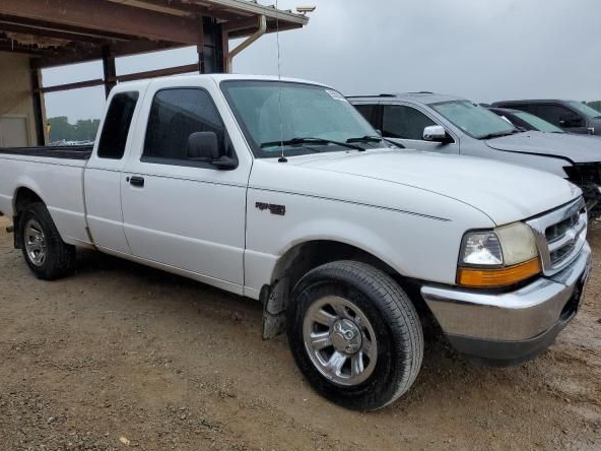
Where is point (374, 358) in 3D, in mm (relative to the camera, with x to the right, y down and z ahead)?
(377, 679, 2710)

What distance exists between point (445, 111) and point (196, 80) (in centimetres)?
421

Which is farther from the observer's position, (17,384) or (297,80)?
(297,80)

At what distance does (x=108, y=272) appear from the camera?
5.42 metres

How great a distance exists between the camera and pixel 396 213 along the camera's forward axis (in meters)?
2.58

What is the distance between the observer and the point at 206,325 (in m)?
4.05

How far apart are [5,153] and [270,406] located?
4.14 meters

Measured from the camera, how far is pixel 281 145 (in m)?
3.37

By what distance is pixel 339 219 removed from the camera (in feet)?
9.16

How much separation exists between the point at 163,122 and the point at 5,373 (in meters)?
1.97

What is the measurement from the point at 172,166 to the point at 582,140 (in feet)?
19.1

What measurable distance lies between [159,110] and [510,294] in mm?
2757

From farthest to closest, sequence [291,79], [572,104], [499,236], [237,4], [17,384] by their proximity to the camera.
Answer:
[572,104] > [237,4] > [291,79] > [17,384] > [499,236]

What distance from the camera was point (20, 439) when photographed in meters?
2.64

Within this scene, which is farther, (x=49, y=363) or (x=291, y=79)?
(x=291, y=79)

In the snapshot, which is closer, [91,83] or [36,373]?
[36,373]

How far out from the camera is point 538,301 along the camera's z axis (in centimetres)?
242

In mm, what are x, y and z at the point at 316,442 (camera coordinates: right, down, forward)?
(78, 1079, 2635)

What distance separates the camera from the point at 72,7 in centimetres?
782

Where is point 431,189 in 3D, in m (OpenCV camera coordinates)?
(0.64, -0.18, 2.59)

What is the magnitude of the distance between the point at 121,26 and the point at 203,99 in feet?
19.5

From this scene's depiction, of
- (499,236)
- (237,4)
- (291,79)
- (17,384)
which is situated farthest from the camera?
(237,4)

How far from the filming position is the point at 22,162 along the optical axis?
5.09 m
